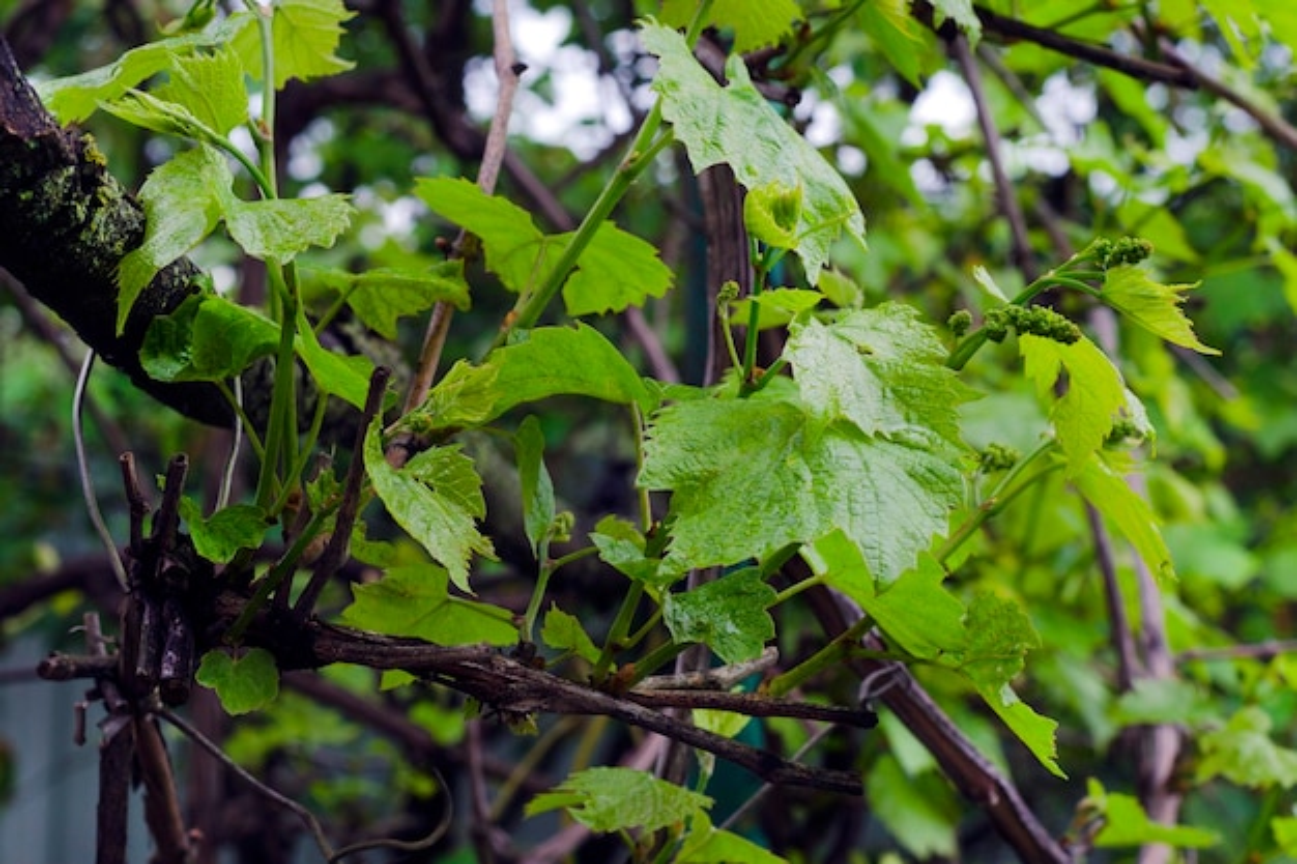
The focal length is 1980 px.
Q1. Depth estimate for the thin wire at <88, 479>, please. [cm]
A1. About 75 centimeters.

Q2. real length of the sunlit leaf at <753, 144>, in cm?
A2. About 10 centimeters.

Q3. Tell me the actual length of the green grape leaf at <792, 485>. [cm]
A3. About 10 centimeters.

